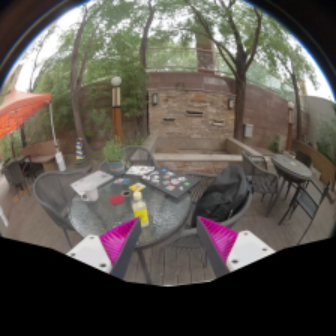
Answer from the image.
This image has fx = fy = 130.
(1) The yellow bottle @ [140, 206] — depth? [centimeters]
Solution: The yellow bottle @ [140, 206] sits about 50.1 cm away.
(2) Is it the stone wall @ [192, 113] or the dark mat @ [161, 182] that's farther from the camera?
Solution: The stone wall sits farther back.
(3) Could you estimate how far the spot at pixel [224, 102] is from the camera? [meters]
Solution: 3.307 m, roughly.
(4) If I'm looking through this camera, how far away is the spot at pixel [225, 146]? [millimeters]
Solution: Looks like 3842 mm.
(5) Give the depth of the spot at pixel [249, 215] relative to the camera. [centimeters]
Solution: It's about 134.4 cm away.
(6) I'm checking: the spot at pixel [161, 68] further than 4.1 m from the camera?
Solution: No.
